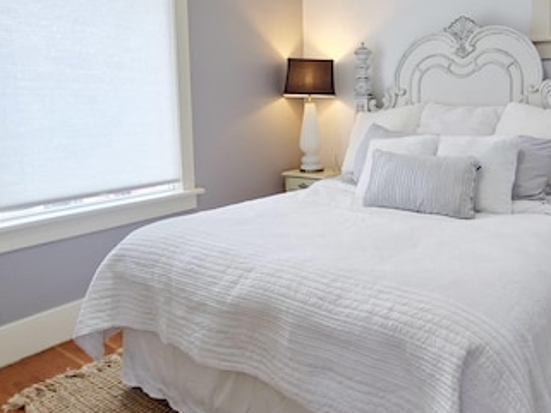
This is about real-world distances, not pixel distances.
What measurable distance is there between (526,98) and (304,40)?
185cm

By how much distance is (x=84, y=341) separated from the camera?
6.42ft

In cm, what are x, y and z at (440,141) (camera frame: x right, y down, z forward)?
(86, -35, 230)

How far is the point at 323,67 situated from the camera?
11.0 ft

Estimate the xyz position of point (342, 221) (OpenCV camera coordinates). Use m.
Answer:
(0.29, 0.05, 1.91)

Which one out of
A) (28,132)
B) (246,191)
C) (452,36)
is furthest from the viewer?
(246,191)

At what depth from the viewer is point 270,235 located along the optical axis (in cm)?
172

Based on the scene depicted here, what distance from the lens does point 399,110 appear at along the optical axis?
2844mm

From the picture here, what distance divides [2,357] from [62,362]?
0.25 meters

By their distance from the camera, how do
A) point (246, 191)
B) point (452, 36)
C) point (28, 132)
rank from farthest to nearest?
point (246, 191)
point (452, 36)
point (28, 132)

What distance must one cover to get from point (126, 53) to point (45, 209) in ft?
3.01

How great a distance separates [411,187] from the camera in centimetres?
205

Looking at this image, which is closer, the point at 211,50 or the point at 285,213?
the point at 285,213

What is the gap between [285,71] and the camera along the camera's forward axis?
11.7 ft

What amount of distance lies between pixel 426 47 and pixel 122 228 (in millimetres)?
2227

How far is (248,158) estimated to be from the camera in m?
3.38

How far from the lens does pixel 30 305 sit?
2.45m

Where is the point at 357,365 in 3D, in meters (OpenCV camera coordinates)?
(0.21, 0.39, 1.20)

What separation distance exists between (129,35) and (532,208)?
89.6 inches

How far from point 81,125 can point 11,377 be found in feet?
3.90

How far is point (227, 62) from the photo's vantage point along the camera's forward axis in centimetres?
311

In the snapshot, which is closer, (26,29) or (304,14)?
(26,29)
